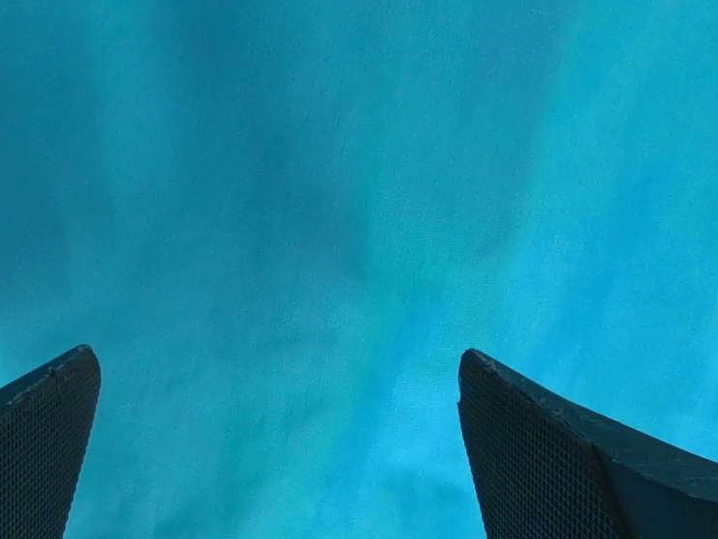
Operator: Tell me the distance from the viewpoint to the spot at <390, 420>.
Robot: 217 mm
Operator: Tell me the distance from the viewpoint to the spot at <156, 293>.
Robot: 166 mm
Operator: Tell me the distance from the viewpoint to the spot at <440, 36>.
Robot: 164 mm
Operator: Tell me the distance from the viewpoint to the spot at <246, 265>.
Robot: 172 mm
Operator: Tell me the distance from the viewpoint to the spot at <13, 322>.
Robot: 156 mm
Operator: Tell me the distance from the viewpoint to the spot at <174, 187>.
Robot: 156 mm
